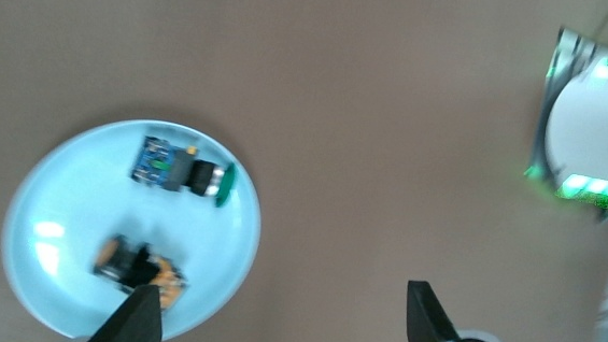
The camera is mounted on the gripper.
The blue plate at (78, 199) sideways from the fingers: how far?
0.172 m to the left
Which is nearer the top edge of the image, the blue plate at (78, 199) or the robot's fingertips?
the blue plate at (78, 199)
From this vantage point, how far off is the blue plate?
0.321 m
